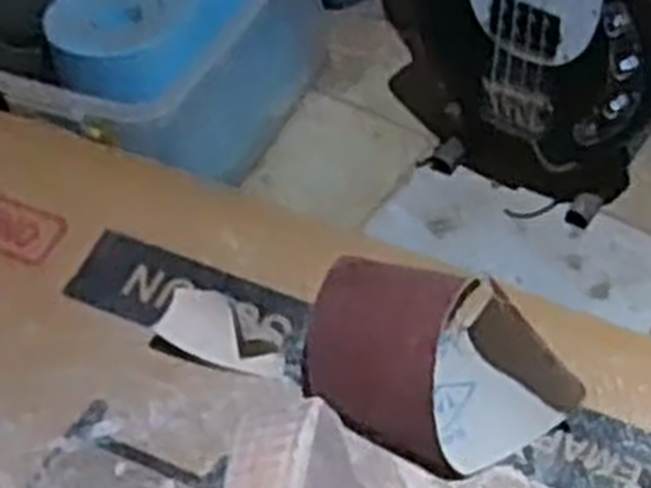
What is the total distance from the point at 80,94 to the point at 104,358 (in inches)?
22.64

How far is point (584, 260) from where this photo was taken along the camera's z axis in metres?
1.326

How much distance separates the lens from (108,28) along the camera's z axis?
4.581ft

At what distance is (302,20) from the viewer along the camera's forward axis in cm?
149.8

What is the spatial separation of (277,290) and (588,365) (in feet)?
0.769

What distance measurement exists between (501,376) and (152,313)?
261 millimetres

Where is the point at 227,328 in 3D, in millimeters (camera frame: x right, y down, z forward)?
(-65, 61, 823)

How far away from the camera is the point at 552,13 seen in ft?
4.035

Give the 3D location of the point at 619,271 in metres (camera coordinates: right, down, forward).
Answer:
(0.355, 0.032, 1.310)

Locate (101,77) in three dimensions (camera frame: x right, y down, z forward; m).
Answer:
(-0.242, -0.187, 1.364)

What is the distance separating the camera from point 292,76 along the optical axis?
4.978 ft

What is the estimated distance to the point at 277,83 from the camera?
148.1 cm

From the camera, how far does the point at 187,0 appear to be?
1411mm

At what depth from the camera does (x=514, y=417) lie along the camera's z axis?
0.735 metres

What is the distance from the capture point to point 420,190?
4.718ft
